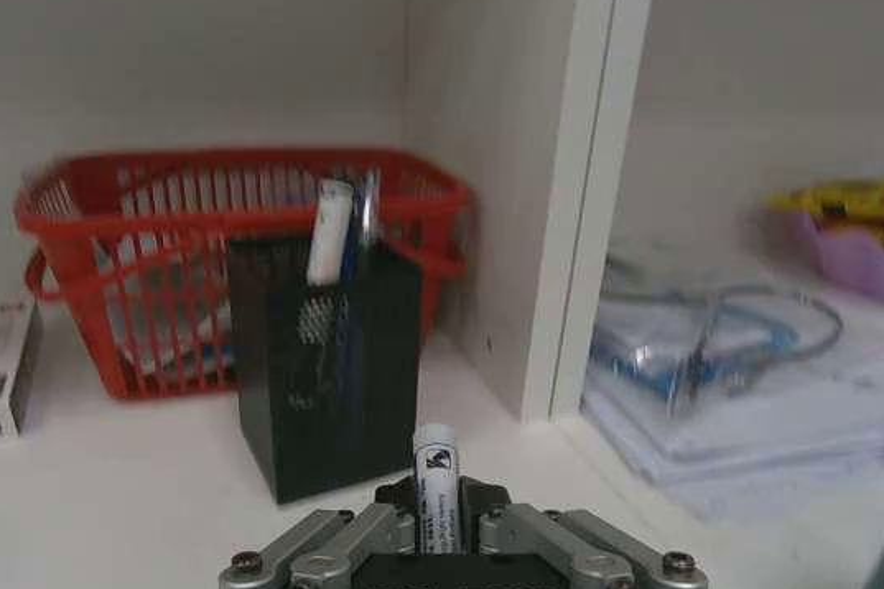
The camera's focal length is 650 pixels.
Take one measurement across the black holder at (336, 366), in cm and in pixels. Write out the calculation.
Real span ≈ 9.0 cm
Edge pixels: (236, 373), (417, 361)
Span in the image = √((417 - 236)² + (373 - 361)²) = 181 px
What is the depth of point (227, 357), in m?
0.377
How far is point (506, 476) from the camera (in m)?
0.327
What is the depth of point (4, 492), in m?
0.303
